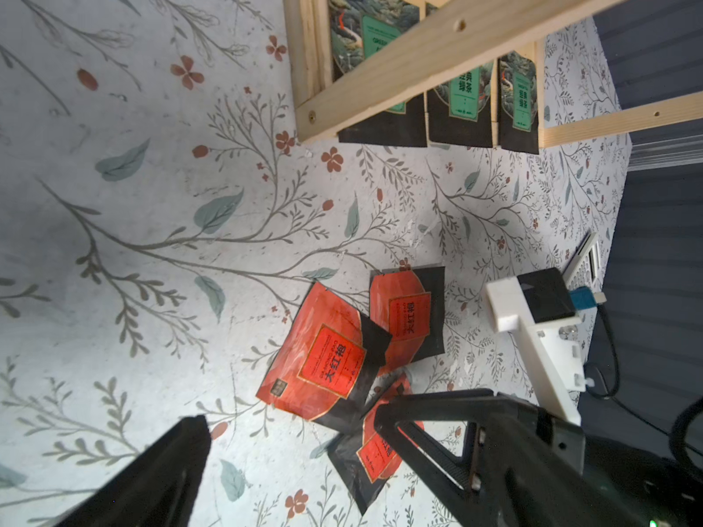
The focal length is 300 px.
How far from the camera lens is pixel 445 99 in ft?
0.755

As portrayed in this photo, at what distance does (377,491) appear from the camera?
0.254m

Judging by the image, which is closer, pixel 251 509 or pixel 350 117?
pixel 350 117

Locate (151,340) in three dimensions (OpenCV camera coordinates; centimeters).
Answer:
(-10.2, 3.7, 14.8)

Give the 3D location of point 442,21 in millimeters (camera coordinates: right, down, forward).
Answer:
(30, -75, 99)

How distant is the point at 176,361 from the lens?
15.6cm

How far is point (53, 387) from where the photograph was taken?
127 mm

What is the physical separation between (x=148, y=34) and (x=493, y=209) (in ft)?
1.074

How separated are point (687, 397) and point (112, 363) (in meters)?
0.807

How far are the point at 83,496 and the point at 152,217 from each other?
5.07 inches

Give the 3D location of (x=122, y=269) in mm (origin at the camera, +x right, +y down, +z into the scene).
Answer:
(-110, 3, 139)

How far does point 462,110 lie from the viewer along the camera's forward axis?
24.0cm

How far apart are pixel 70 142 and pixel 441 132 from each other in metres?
0.223

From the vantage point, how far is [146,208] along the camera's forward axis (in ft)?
0.468

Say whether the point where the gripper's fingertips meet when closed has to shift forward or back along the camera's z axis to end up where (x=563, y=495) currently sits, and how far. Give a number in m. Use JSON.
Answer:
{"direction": "back", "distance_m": 0.031}

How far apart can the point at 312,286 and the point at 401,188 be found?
0.362 ft

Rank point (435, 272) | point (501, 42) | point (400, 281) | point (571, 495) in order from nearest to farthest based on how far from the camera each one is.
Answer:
point (571, 495)
point (501, 42)
point (400, 281)
point (435, 272)

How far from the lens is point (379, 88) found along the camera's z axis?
12.7 centimetres

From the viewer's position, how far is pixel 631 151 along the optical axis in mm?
642

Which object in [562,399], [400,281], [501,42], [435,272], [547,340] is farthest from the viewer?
[435,272]

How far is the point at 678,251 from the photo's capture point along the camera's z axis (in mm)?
586

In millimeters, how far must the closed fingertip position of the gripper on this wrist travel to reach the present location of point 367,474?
185

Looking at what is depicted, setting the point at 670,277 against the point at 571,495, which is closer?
the point at 571,495

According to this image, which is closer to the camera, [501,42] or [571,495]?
[571,495]

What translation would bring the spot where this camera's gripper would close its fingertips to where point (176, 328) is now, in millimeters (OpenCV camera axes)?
(-91, -18, 59)

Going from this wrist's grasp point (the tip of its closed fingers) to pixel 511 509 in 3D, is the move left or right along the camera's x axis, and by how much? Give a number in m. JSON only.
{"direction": "right", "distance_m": 0.047}

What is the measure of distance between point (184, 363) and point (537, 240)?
0.433m
